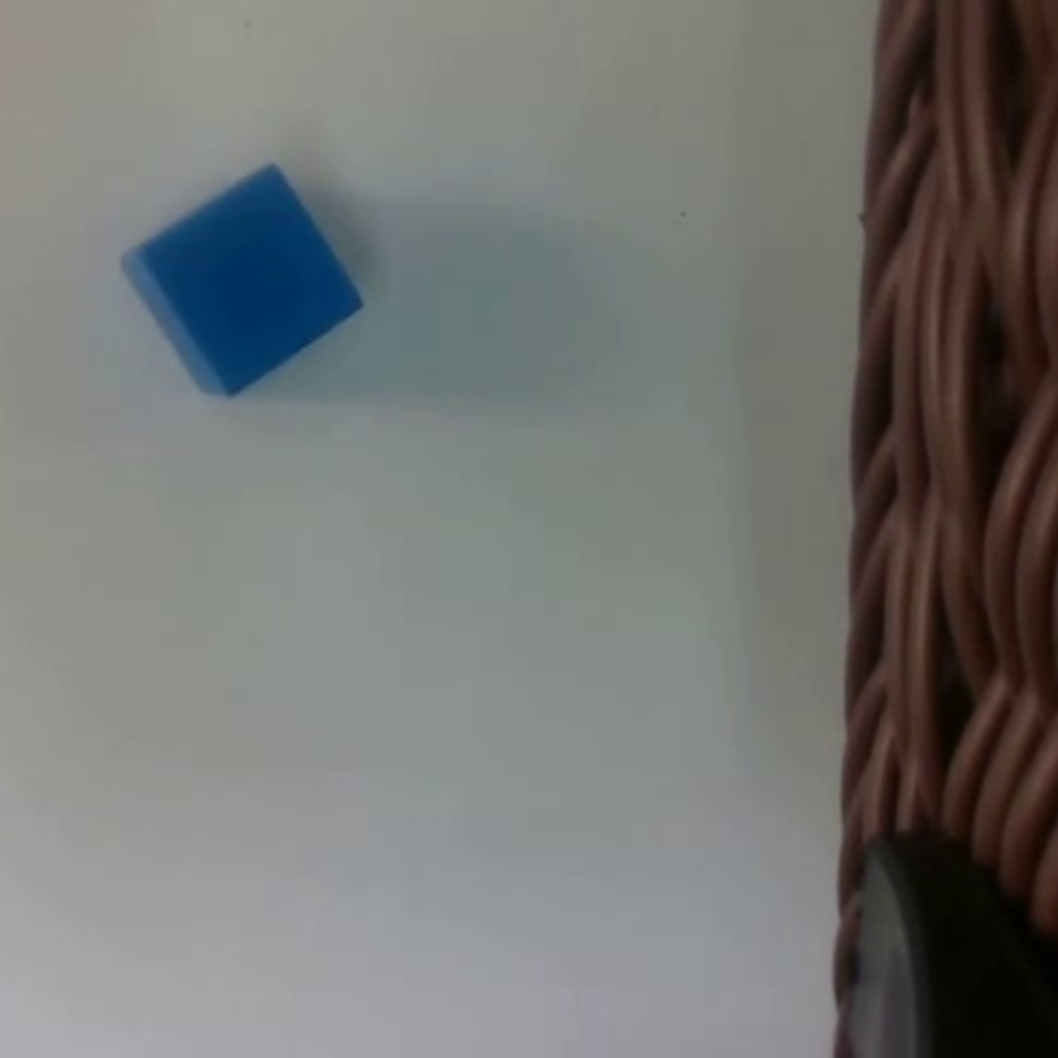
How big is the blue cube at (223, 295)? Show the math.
Physical span ~ 3.5 cm
Edges: (166, 334), (322, 231)
Span in pixels = sqrt((322 - 166)**2 + (334 - 231)**2) = 187 px
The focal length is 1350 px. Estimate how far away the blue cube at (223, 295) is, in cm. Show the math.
Distance = focal length * physical span / span in pixels = 1350 * 3.5 / 187 = 25.3 cm
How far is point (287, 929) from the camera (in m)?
0.282
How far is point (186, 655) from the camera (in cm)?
27.0
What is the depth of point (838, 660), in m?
0.324
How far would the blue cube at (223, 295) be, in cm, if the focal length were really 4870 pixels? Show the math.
Distance = focal length * physical span / span in pixels = 4870 * 3.5 / 187 = 91.1 cm
